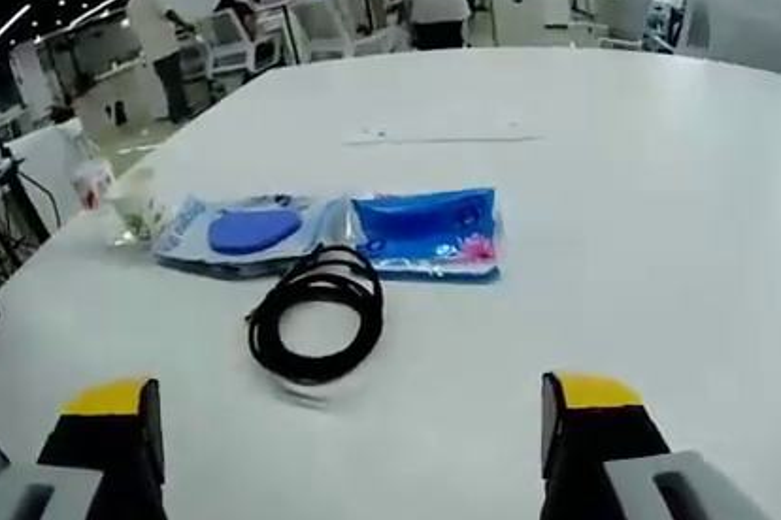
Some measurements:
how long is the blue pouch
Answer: 127 mm
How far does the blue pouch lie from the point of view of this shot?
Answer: 353 mm
